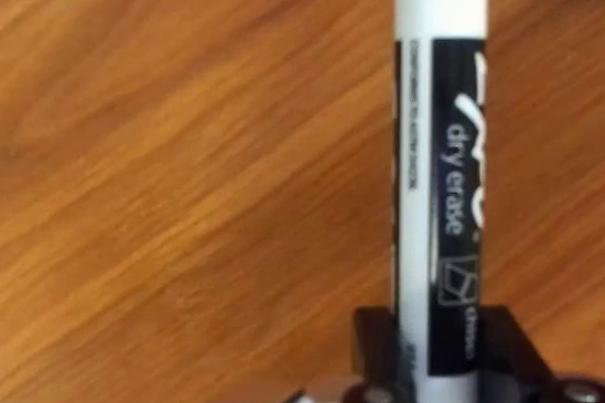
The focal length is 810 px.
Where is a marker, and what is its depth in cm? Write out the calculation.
Position in the image: (432, 101)
Endpoints: (393, 160), (483, 160)
Size in the image = 483 − 393 = 90 px
Real size ≈ 1.7 cm
Depth = focal length × real size / size in the image = 810 × 1.7 / 90 = 15.3 cm
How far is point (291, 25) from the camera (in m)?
0.223
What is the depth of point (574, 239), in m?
0.263
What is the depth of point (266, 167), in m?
0.242
